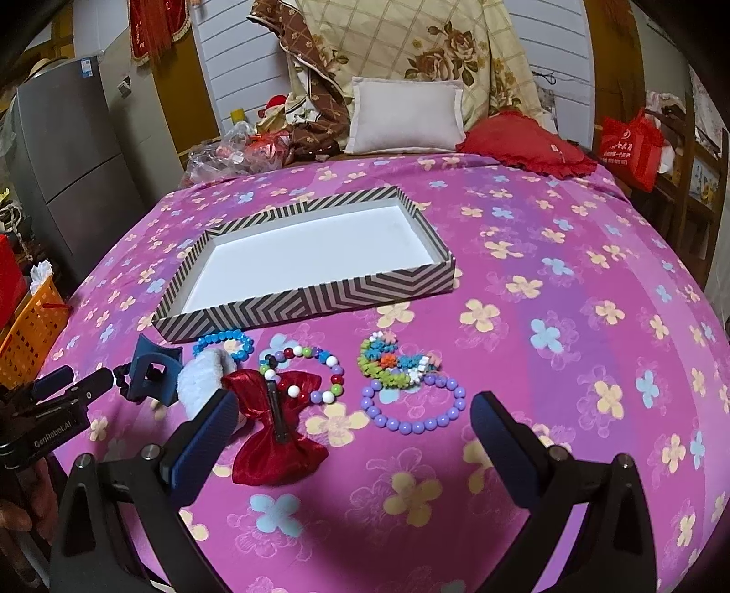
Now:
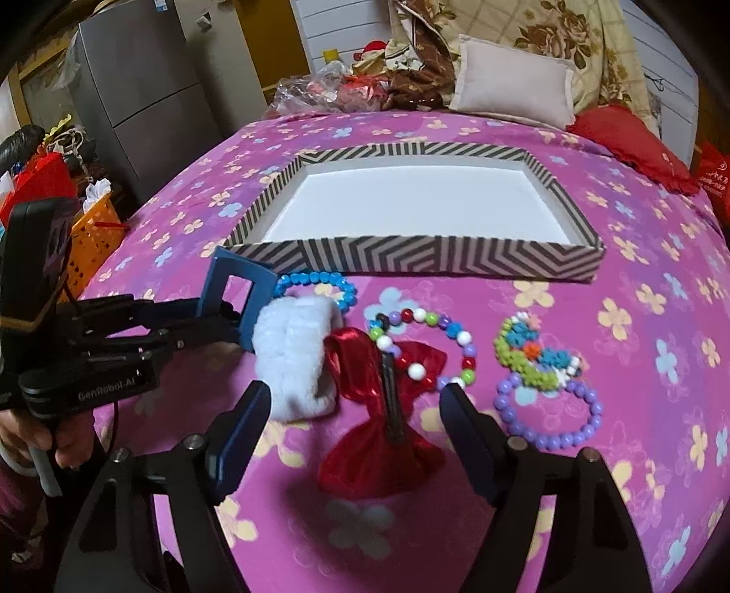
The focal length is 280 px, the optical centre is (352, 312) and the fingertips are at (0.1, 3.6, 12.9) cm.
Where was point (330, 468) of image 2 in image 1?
[239, 465]
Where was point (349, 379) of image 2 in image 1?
[246, 404]
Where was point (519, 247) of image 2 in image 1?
[368, 281]
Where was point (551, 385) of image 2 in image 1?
[405, 382]
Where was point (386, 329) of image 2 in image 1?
[273, 365]
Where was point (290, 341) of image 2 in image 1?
[199, 387]
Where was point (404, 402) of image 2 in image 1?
[290, 415]
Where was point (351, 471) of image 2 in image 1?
[253, 465]
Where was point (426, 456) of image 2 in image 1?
[307, 449]
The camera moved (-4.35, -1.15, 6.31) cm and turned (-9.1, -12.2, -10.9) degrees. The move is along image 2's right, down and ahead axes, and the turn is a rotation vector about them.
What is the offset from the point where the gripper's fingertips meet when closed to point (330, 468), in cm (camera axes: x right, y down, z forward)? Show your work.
In image 1: (239, 465)
Lens distortion: too large to triangulate
Estimated depth ≈ 11.5 cm
Right of the camera ≈ -1.0 cm
Down from the camera ≈ 7.3 cm
From the fingertips = (right, down, depth) − fingertips = (-1.0, 7.3, 11.5) − (0.1, 3.6, 12.9) = (-1.1, 3.7, -1.4) cm
Is that point where the fingertips would close? no
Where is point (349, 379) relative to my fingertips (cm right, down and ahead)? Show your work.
In image 1: (246, 404)
Lens distortion: too large to triangulate
Estimated depth ≈ 14.7 cm
Right of the camera = (x − centre x) × depth / focal length = (349 − 352) × 14.7 / 280 = -0.2 cm
Down from the camera = (y − centre y) × depth / focal length = (379 − 312) × 14.7 / 280 = 3.5 cm
From the fingertips = (right, down, depth) − fingertips = (-0.2, 3.5, 14.7) − (0.1, 3.6, 12.9) = (-0.3, -0.1, 1.8) cm
Is that point where the fingertips would close? no
